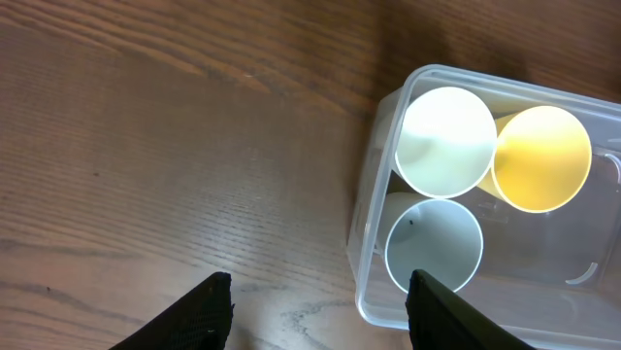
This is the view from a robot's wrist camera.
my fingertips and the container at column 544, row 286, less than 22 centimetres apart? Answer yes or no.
No.
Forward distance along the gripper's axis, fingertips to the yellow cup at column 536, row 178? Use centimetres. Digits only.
15.9
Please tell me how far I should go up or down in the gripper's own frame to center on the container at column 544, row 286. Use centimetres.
down 19.2
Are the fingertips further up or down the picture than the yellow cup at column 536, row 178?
Down.
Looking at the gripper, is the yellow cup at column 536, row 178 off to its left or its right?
right
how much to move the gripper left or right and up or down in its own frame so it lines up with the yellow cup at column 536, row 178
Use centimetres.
right 18.4 and down 4.3
